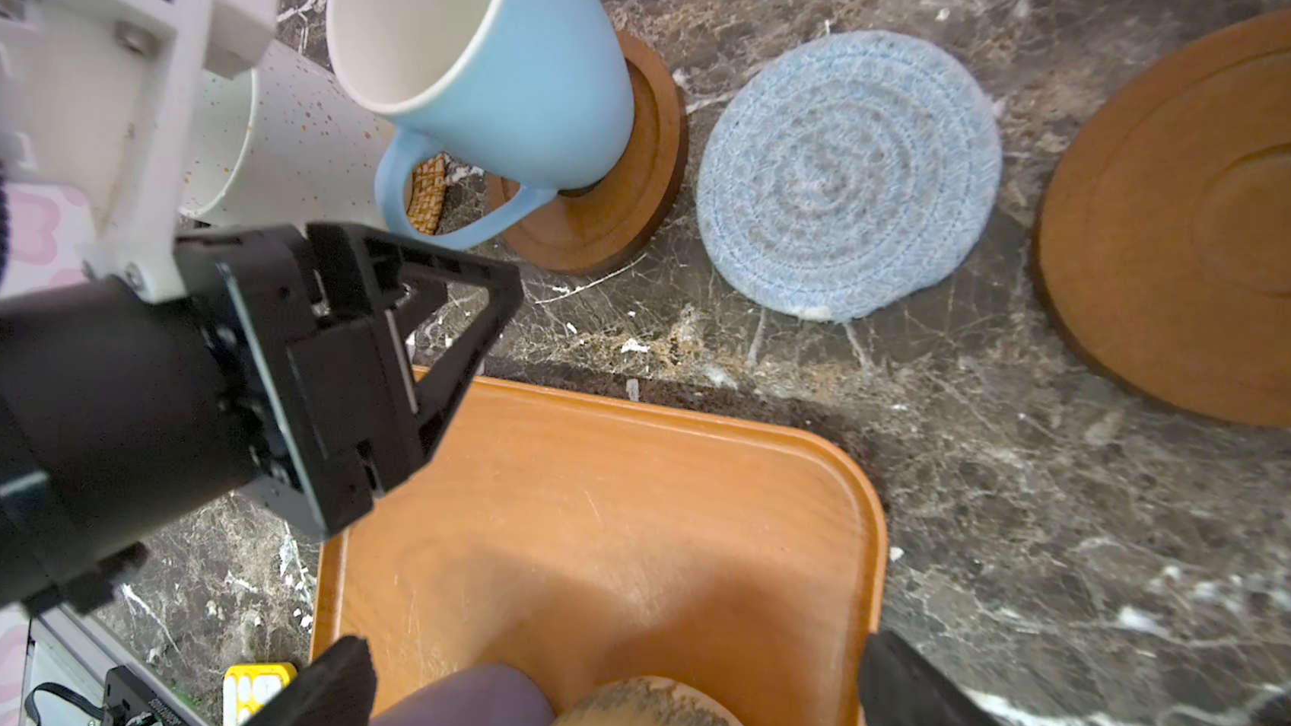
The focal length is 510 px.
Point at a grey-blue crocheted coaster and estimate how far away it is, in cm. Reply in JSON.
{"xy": [847, 175], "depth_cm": 19.8}
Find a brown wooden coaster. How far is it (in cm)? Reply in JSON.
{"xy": [637, 183], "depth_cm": 23.6}
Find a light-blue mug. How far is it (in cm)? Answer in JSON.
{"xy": [495, 47], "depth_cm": 15.0}
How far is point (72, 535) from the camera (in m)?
0.100
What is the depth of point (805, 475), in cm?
20.3
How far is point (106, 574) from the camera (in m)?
0.113
